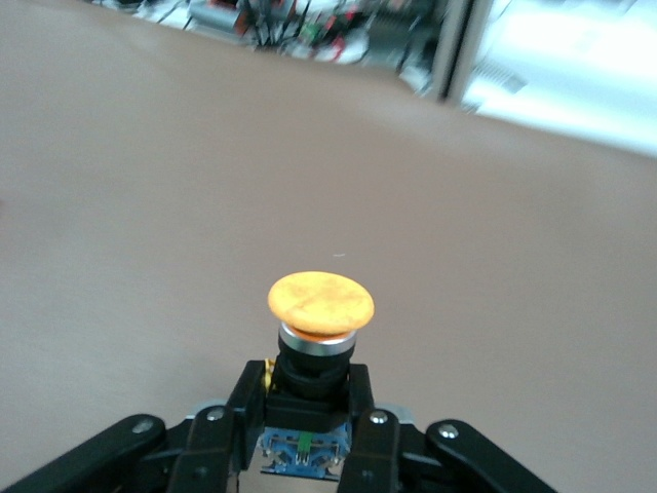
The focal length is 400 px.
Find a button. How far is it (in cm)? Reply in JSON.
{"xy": [321, 303], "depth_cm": 13.7}
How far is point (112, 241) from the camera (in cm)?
31.3
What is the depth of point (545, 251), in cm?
33.2
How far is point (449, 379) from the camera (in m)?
0.25
